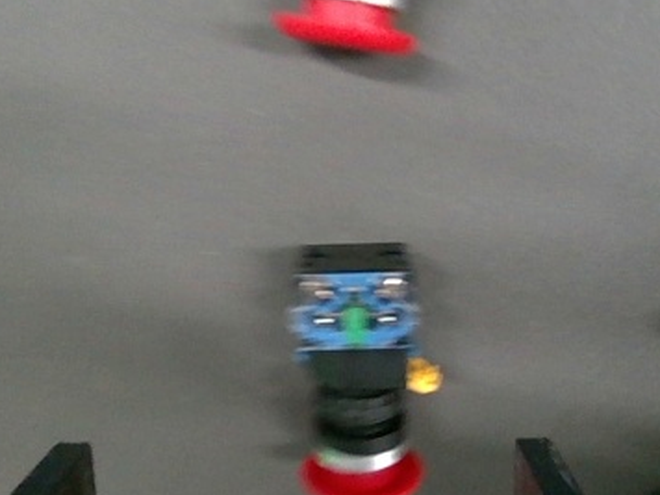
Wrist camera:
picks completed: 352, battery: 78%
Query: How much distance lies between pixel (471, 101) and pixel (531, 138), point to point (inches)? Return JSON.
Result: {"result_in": 0.9}
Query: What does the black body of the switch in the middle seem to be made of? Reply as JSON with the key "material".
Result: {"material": "plastic"}
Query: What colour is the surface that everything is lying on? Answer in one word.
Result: Grey
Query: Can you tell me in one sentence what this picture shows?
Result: A slightly blurry view looks down on a push-button switch lying on a plain surface between two dark gripper tips, with part of another one at the top edge.
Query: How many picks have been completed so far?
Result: 352 picks
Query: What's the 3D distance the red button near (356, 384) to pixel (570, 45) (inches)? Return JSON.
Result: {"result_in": 4.6}
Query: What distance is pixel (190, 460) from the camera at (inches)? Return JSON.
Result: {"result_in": 10.2}
